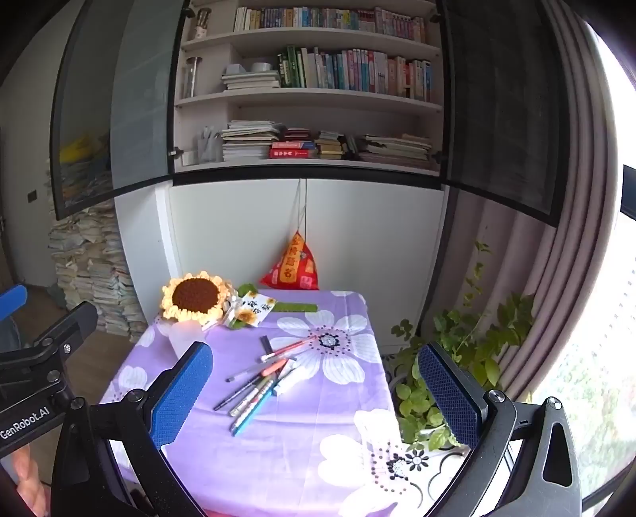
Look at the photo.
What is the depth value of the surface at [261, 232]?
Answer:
around 86 cm
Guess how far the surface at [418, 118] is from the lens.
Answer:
around 90 cm
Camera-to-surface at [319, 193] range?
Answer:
around 81 cm
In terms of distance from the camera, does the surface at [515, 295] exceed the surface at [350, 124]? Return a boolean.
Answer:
false
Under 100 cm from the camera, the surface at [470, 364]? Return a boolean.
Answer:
true
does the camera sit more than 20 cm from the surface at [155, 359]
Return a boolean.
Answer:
true
